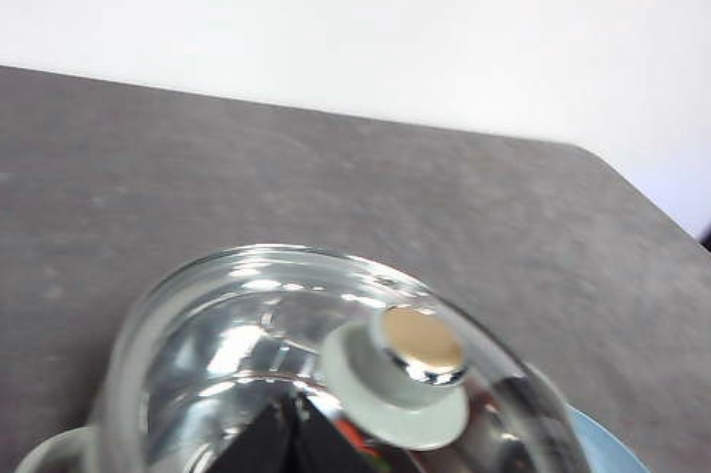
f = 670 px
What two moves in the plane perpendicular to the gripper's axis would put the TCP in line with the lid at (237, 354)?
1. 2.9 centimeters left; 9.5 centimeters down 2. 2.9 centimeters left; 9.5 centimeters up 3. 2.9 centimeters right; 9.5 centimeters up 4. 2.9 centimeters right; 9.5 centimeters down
1
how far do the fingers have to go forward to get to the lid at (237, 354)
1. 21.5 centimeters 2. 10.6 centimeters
1
